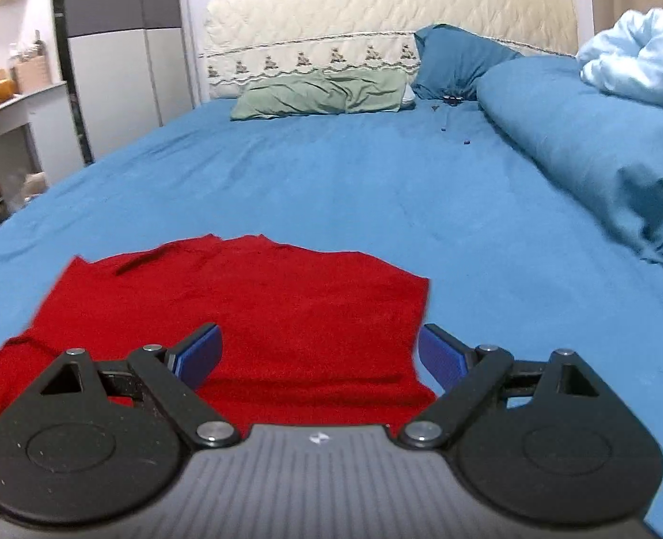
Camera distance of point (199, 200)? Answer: It's 59.3 centimeters away.
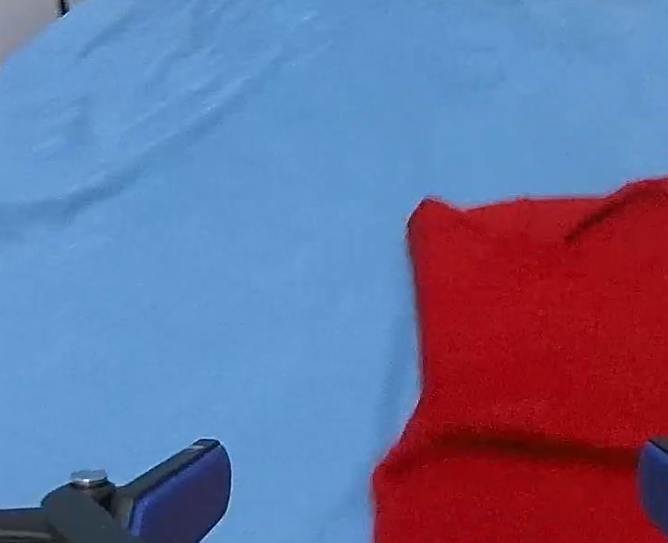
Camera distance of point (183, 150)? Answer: It's 46.4 centimeters away.
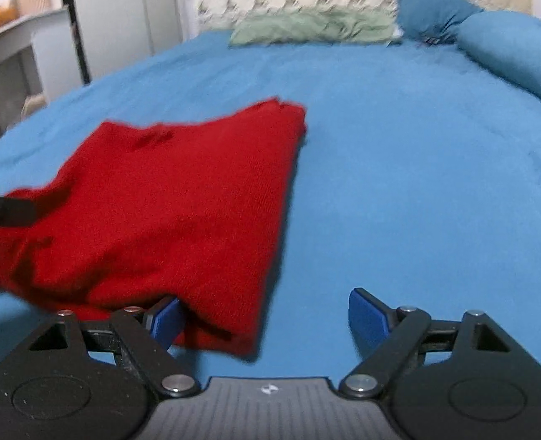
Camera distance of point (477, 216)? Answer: It's 21.2 centimeters away.
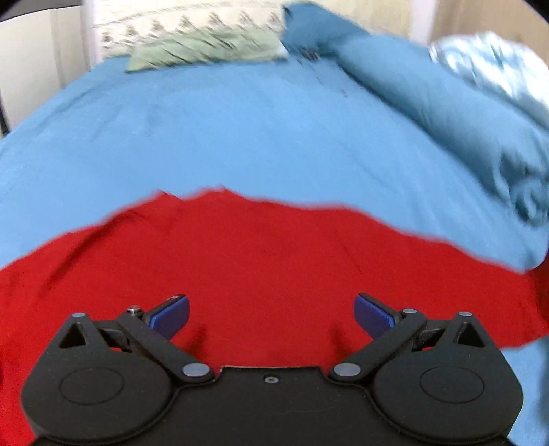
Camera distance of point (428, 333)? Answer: It's 8.5 centimeters away.
